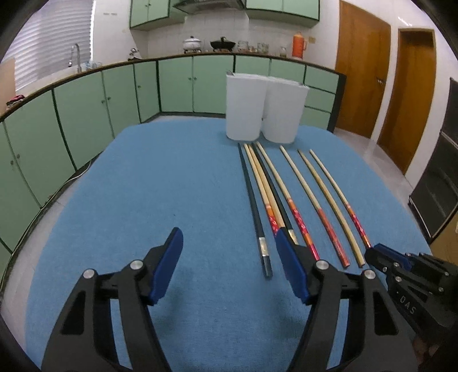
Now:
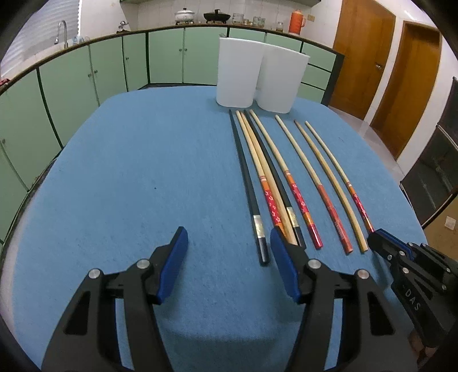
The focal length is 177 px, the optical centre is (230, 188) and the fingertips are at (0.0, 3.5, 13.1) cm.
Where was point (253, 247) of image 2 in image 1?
[258, 264]
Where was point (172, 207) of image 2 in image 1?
[186, 228]
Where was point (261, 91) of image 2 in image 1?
[266, 123]
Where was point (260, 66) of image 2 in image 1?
[265, 101]
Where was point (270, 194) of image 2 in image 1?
[273, 219]
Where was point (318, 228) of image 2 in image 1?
[316, 246]
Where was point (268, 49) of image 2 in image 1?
[271, 83]
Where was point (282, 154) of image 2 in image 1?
[285, 184]
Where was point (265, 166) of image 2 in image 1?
[270, 195]
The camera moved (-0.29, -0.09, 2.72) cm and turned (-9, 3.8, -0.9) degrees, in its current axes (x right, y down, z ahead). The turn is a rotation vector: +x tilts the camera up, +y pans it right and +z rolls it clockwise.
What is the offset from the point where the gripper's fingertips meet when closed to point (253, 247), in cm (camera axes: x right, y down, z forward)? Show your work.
Match in image 1: (258, 264)
Lens distortion: too large to triangulate
Depth ≈ 12.8 cm
Right of the camera ≈ 1.8 cm
Down from the camera ≈ 4.5 cm
From the fingertips = (right, down, depth) − fingertips = (1.8, 4.5, 12.8) − (0.0, 3.5, 13.1) = (1.8, 1.0, -0.3) cm
Between the fingers? yes
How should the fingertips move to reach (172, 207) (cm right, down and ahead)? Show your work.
Match in image 1: (186, 228)
Lens distortion: small
Corrected for the turn = (186, 228) rotated by (9, -3.8, 0.9) degrees = (174, 199)
Parallax in y = 199 − 207 = -8 px, too small to triangulate
Depth ≈ 14.5 cm
Right of the camera ≈ -4.9 cm
Down from the camera ≈ 1.7 cm
From the fingertips = (right, down, depth) − fingertips = (-4.9, 1.7, 14.5) − (0.0, 3.5, 13.1) = (-4.9, -1.8, 1.4) cm
Between the fingers? no
